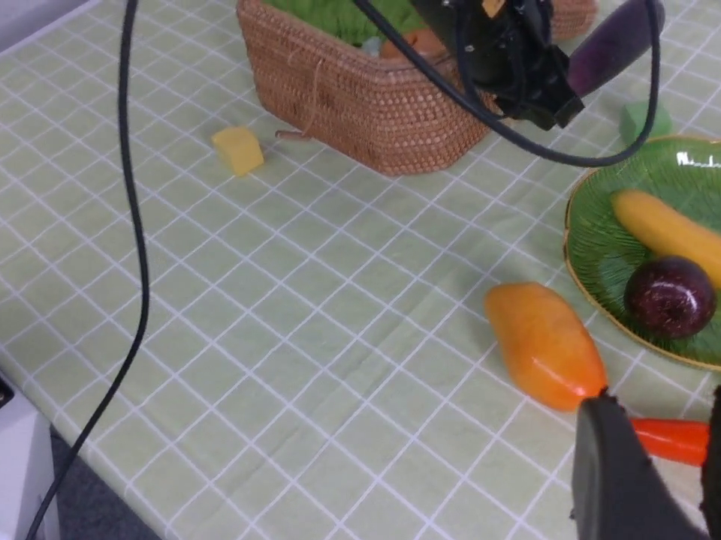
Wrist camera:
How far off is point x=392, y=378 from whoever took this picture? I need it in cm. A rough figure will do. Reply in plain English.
The estimated depth of point x=392, y=378 from the camera is 54 cm.
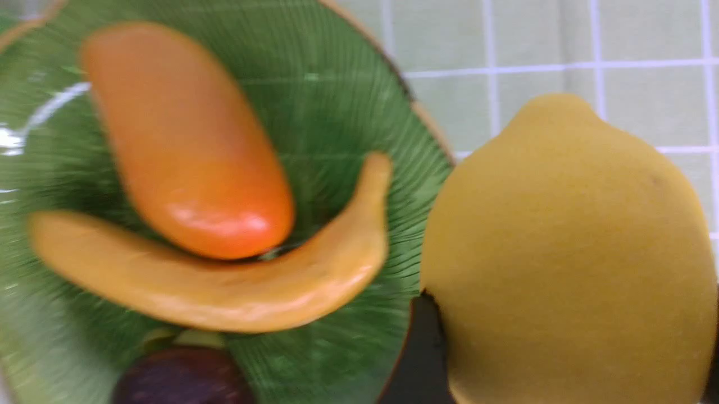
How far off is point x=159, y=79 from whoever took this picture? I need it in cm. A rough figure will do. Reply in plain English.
The estimated depth of point x=159, y=79 from the camera is 19 cm.
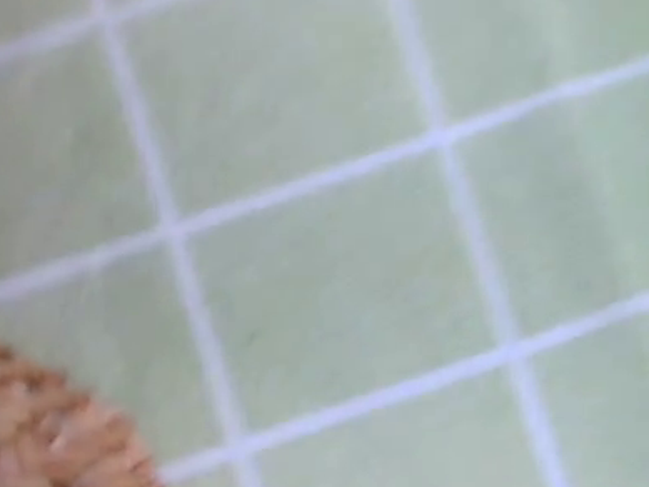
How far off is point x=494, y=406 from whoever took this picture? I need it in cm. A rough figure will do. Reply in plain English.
The estimated depth of point x=494, y=406 from the camera is 26 cm.
